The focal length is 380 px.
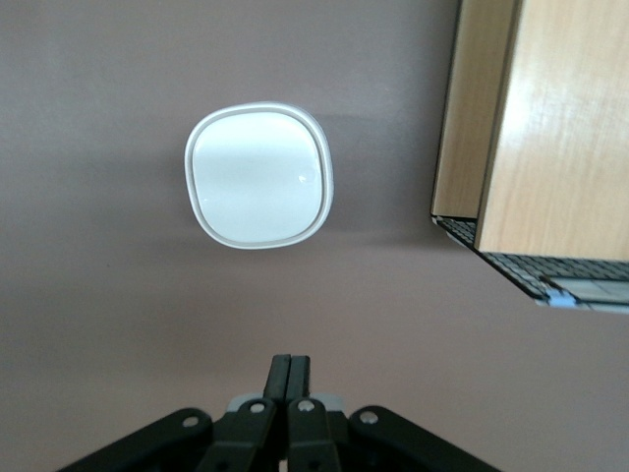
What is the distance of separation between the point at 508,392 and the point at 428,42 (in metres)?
0.493

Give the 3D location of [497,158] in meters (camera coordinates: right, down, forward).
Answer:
(0.144, -0.063, 0.304)

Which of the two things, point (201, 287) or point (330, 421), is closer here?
point (330, 421)

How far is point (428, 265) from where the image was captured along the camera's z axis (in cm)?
50.3

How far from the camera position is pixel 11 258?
50.8 cm

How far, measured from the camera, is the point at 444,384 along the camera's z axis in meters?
0.550

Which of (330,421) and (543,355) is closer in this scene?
(330,421)

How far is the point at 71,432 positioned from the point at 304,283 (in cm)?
44.3

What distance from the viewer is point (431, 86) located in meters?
0.442

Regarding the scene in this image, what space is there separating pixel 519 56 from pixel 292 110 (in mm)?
183

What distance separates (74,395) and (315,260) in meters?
0.425

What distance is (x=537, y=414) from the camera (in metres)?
0.562

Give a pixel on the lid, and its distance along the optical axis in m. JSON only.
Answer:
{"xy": [257, 174], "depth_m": 0.343}

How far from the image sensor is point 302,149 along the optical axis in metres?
0.338

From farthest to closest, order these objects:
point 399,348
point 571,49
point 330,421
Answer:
point 399,348 > point 571,49 > point 330,421

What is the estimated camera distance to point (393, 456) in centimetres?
9.2

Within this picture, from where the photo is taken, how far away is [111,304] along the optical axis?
52.4 centimetres

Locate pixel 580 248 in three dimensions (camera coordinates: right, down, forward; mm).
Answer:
(225, 10, 323)
